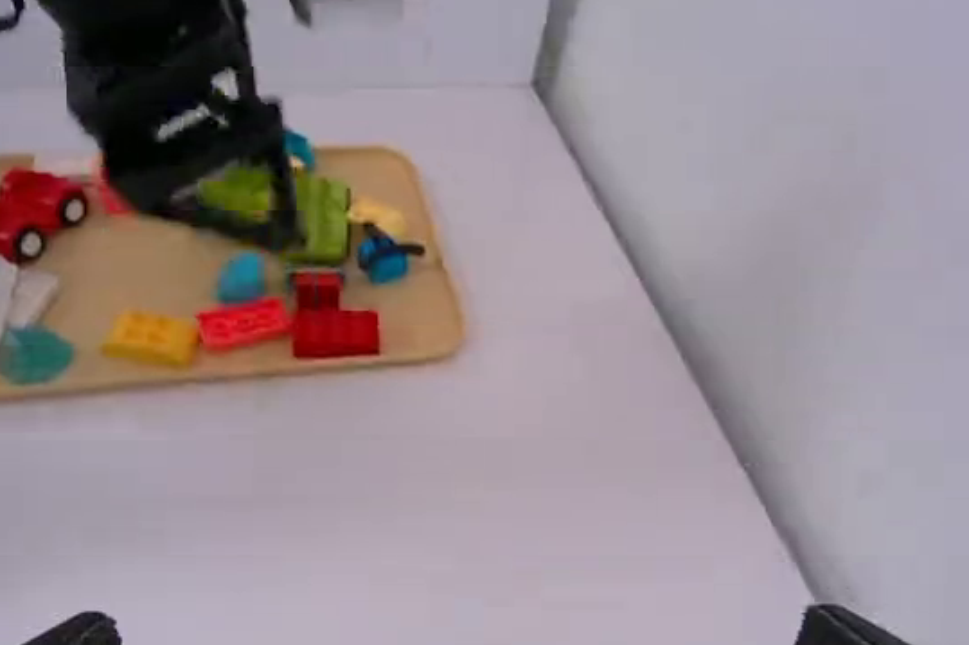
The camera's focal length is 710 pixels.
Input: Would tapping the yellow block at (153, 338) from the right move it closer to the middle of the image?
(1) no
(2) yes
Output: (1) no
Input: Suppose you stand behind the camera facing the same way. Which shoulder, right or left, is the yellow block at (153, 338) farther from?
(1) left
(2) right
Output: (2) right
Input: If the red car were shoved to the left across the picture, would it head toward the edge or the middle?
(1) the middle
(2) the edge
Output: (2) the edge
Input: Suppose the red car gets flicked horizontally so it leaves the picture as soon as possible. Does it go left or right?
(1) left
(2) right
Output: (1) left
